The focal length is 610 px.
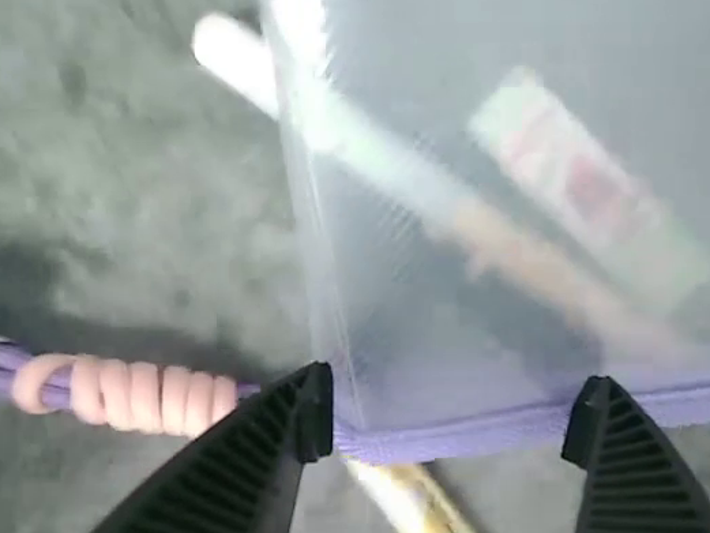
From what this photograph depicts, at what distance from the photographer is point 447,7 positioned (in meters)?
0.13

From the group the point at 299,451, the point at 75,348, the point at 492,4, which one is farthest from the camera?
the point at 75,348

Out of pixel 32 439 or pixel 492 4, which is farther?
pixel 32 439

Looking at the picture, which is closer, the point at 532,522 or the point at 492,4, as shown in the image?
the point at 492,4

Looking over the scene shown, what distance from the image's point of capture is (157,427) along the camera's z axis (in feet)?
0.46

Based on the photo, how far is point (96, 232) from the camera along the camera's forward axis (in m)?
0.15

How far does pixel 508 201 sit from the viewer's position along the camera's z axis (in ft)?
0.46

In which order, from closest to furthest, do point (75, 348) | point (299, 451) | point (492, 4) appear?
point (299, 451), point (492, 4), point (75, 348)

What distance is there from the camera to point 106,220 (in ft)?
0.48

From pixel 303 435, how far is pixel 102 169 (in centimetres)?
7.9

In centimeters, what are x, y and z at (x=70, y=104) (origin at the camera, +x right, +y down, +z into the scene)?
(-6.4, -3.6, 14.3)

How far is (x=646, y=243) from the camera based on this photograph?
142 mm

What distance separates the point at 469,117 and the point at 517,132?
0.01 metres

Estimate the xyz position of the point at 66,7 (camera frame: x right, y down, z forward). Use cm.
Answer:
(-6.3, -5.6, 13.9)

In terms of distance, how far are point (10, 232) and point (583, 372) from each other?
0.14 meters

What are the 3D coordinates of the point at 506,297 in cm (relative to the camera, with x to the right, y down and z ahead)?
(3.6, 0.7, 14.3)

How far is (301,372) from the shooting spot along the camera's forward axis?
0.12 m

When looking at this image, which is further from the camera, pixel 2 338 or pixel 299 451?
pixel 2 338

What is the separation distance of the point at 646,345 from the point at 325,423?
82mm

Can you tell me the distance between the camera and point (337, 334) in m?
0.15

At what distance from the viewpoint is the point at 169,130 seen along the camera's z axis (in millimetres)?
143

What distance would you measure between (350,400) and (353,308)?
0.02 metres

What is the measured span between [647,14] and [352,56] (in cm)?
6.5
